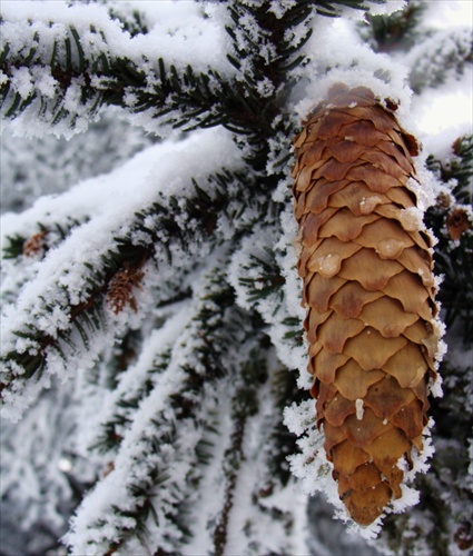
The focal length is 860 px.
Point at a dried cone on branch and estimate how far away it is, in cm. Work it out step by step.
Location: (363, 293)
Endpoints: (353, 89), (376, 516)
Size in pixels = √((376 − 353)² + (516 − 89)²) = 428 px
True size ≈ 12.0 cm
Distance = focal length × true size ÷ size in pixels = 860 × 12.0 ÷ 428 = 24.1 cm
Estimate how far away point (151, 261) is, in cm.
29.7
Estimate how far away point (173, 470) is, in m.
0.316
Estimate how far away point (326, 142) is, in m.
0.260
